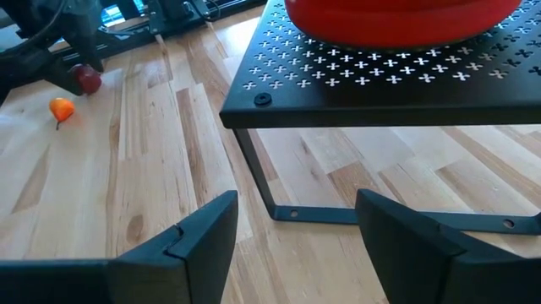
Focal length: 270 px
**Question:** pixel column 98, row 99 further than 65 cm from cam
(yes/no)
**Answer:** No

